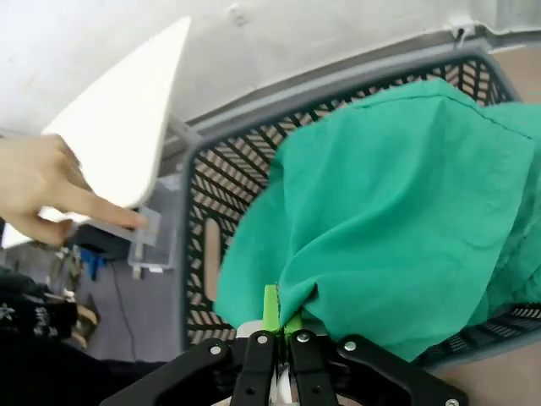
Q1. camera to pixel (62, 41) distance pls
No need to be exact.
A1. ~117 centimetres.

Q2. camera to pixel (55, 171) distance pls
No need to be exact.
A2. ~19 centimetres.

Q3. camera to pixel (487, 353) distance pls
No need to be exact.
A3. ~14 centimetres.

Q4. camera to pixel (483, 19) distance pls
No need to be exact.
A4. ~105 centimetres.

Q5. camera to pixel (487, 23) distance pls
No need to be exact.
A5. ~105 centimetres.

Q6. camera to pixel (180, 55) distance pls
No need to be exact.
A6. ~67 centimetres.

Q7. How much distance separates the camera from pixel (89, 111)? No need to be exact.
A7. ~85 centimetres.

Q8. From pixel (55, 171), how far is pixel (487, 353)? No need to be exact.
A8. ~32 centimetres.

